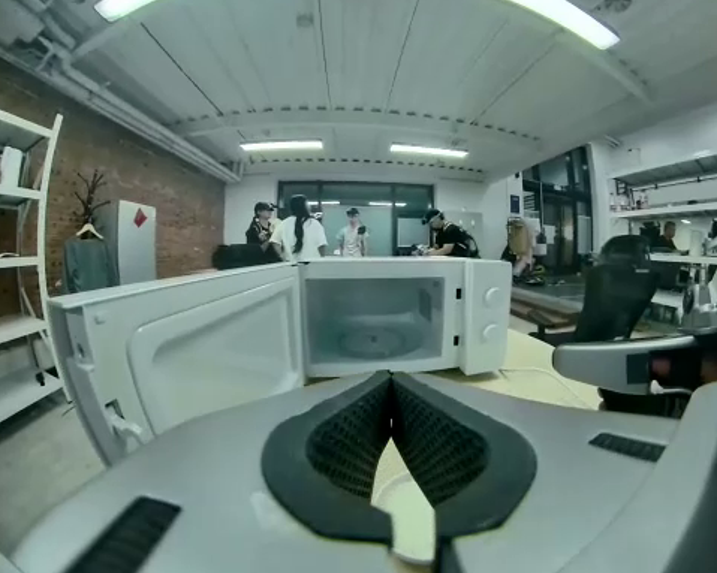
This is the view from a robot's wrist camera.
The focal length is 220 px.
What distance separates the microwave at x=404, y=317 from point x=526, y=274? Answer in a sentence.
The distance from the microwave at x=404, y=317 to point x=526, y=274 is 5.02 metres.
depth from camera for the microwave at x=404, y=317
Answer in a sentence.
Along the camera's viewing axis, the microwave at x=404, y=317 is 0.45 metres out.
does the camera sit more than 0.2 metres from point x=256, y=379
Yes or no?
Yes
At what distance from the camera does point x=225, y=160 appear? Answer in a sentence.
The camera sees point x=225, y=160 at a depth of 3.79 metres.
